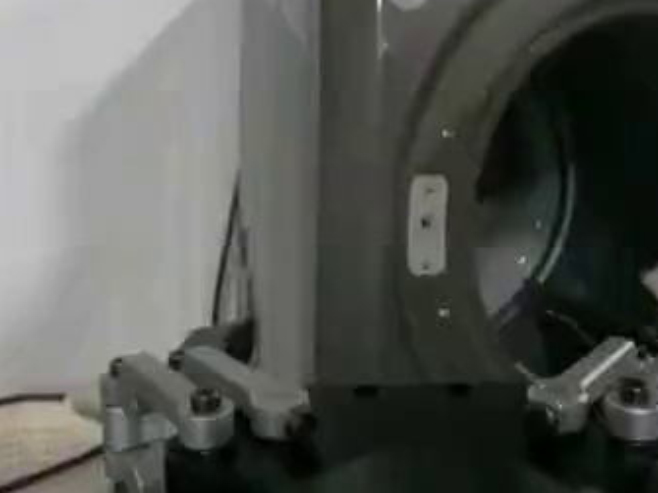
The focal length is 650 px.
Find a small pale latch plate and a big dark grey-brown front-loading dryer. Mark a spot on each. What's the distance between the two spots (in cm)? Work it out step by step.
Small pale latch plate: pixel (427, 224), depth ≈ 56.5 cm
Big dark grey-brown front-loading dryer: pixel (336, 103), depth ≈ 54.7 cm
Difference across the image ≈ 12.9 cm
Depth difference = 56.5 − 54.7 = 1.8 cm
Distance = √(difference across the image² + depth difference²) = √(12.9² + 1.8²) = 13.0 cm
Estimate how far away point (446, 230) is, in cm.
56.9
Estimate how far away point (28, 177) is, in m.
1.08
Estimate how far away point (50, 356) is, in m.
1.09
